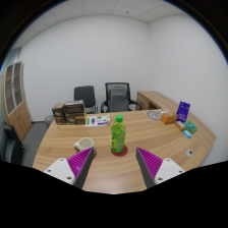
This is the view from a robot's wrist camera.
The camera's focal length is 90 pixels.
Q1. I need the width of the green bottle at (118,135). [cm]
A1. It's about 5.2 cm across.

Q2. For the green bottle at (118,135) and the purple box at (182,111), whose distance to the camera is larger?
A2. The purple box is farther.

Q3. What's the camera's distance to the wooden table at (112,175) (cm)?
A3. It's about 31.0 cm away.

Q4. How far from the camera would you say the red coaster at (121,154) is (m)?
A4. It's 0.414 m away.

